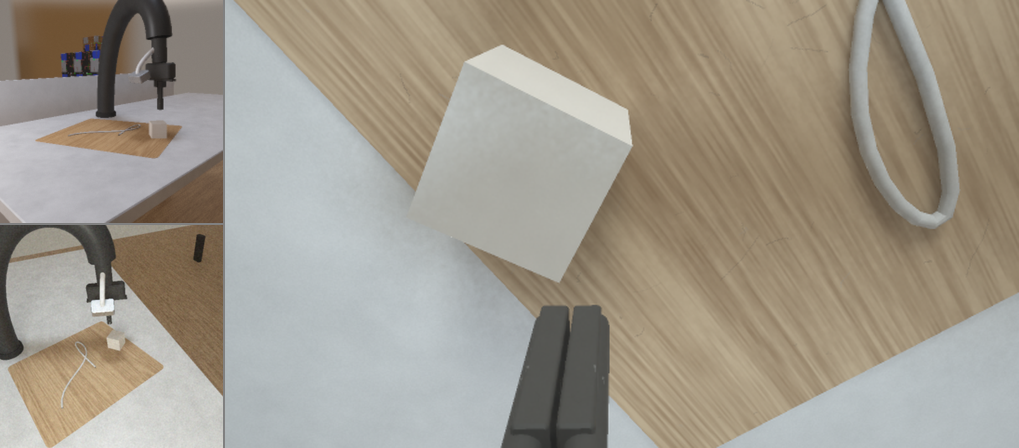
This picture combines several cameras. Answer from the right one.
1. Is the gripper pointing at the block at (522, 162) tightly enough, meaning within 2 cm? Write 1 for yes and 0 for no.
0
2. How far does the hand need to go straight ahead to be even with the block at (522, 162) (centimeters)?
3.3
